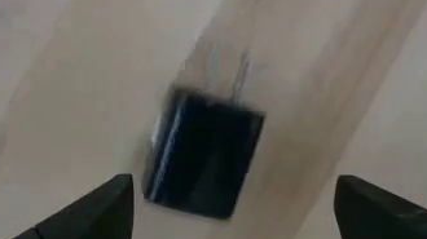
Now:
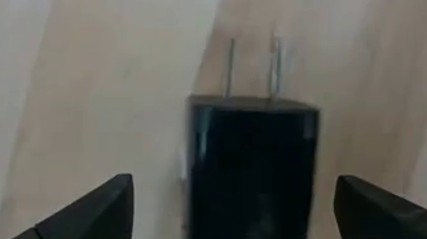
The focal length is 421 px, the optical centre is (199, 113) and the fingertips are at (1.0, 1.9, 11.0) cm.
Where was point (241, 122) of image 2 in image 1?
[208, 109]
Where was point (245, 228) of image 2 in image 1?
[192, 186]
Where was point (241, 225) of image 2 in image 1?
[190, 184]
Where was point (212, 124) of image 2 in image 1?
[187, 106]
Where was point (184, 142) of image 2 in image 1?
[160, 116]
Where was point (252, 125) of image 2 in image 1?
[216, 114]
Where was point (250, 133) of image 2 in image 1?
[212, 119]
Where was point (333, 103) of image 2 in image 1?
[277, 113]
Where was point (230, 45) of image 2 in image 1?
[212, 50]
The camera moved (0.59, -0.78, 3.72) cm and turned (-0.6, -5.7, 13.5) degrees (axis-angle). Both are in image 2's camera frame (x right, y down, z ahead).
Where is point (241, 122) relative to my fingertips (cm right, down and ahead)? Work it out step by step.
Match in image 1: (208, 109)
Lens distortion: small
Without the rotation = (208, 109) rotated by (0.6, 5.7, -13.5) degrees = (248, 98)
Parallax in y = 98 - 122 = -24 px
Pixels from centre = 98 - 113 = -15 px
Depth = (focal length × move down - pixels from centre × move ahead) / parallax = (421 × (-0.78) - (-15) × 3.72) / (-24) = (-328.38 - (-55.8)) / (-24) = -272.58 / (-24) = 11.4 cm
Right of the camera = (x - centre x) × depth / focal length = (241 - 199) × 11.4 / 421 = 1.1 cm
Down from the camera = (y - centre y) × depth / focal length = (122 - 113) × 11.4 / 421 = 0.2 cm
From the fingertips = (right, down, depth) - fingertips = (1.1, 0.2, 11.4) - (1.0, 1.9, 11.0) = (0.1, -1.7, 0.4) cm
Between the fingers? maybe
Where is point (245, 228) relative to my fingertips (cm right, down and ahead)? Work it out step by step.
Match in image 1: (192, 186)
Lens distortion: small
Without the rotation = (192, 186) rotated by (0.6, 5.7, -13.5) degrees = (250, 177)
Parallax in y = 177 - 228 = -51 px
Pixels from centre = 177 - 113 = 64 px
Depth = (focal length × move down - pixels from centre × move ahead) / parallax = (421 × (-0.78) - 64 × 3.72) / (-51) = (-328.38 - 238.08) / (-51) = -566.46 / (-51) = 11.1 cm
Right of the camera = (x - centre x) × depth / focal length = (245 - 199) × 11.1 / 421 = 1.2 cm
Down from the camera = (y - centre y) × depth / focal length = (228 - 113) × 11.1 / 421 = 3.0 cm
From the fingertips = (right, down, depth) - fingertips = (1.2, 3.0, 11.1) - (1.0, 1.9, 11.0) = (0.2, 1.1, 0.1) cm
Between the fingers? maybe
